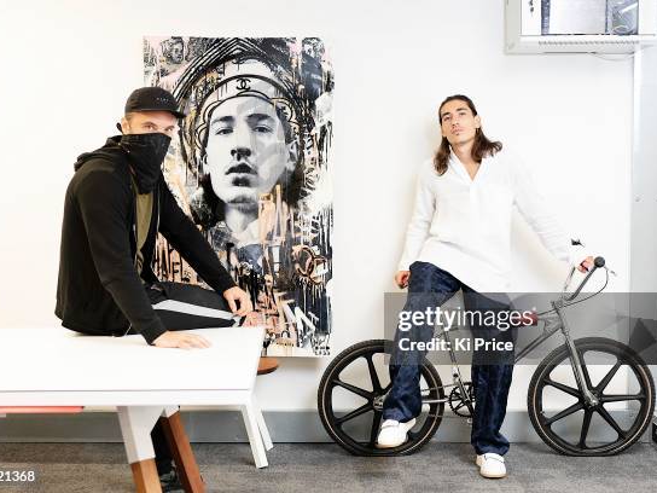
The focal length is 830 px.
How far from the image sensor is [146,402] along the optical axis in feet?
6.58

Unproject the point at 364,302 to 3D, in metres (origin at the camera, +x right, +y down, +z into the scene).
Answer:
(0.16, 0.25, 3.70)

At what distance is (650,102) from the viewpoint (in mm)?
3587

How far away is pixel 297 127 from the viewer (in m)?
3.55

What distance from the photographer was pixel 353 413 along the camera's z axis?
11.7 feet

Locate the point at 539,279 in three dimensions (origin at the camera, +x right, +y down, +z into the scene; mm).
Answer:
(937, 148, 3687)

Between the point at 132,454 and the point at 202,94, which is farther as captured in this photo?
the point at 202,94

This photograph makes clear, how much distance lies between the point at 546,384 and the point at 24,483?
2.18 m

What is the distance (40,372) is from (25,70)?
189 centimetres

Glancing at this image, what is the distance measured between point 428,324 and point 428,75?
1092 millimetres

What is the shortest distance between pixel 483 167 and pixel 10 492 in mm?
2246

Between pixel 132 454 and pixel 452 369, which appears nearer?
pixel 132 454

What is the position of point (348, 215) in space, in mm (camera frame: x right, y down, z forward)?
(88, -136, 3662)

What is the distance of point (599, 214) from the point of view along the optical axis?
367 centimetres

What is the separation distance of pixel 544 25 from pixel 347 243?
48.3 inches

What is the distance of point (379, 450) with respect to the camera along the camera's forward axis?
11.6ft

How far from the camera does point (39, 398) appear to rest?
6.61ft

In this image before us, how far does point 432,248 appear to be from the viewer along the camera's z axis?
3.45m

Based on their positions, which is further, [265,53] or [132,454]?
[265,53]

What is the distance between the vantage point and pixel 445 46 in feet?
11.8

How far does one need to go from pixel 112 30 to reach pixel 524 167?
1865 mm
